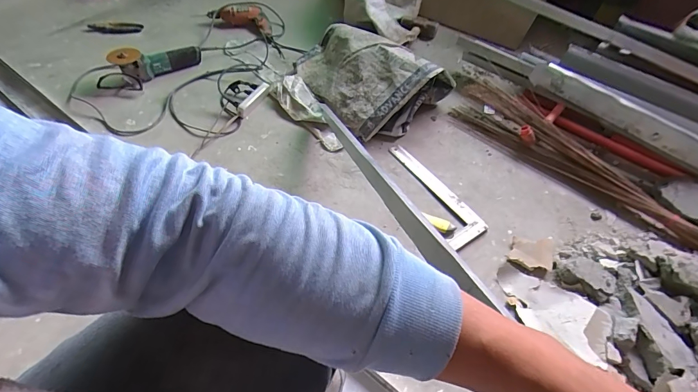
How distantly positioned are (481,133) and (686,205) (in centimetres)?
51.7

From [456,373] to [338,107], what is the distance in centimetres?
93.0

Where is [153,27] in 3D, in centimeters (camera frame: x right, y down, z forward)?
(-76.7, -66.1, 140.7)

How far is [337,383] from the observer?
60.1 centimetres

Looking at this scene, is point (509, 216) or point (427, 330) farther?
point (509, 216)

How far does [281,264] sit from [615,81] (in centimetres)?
121.4

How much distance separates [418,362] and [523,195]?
0.849 m

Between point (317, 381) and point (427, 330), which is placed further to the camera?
point (317, 381)

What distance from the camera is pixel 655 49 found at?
1211 millimetres

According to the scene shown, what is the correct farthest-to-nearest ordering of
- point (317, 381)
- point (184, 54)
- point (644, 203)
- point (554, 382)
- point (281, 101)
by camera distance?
point (184, 54) > point (281, 101) > point (644, 203) > point (317, 381) > point (554, 382)

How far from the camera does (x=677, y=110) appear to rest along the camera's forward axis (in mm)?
963

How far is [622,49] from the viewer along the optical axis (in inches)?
49.60

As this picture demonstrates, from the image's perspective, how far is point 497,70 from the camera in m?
1.238

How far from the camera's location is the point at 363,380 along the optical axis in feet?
2.160

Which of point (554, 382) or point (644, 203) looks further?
point (644, 203)

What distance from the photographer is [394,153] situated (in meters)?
1.024

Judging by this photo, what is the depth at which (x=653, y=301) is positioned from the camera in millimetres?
736

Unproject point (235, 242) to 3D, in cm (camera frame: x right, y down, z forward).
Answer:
(-6.2, 2.5, 19.4)

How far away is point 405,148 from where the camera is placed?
103.3 cm

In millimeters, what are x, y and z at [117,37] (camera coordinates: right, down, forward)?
(-913, -624, 1409)

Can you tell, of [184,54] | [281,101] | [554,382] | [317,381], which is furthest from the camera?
[184,54]

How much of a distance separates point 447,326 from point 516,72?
4.060 ft

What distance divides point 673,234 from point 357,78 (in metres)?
0.916
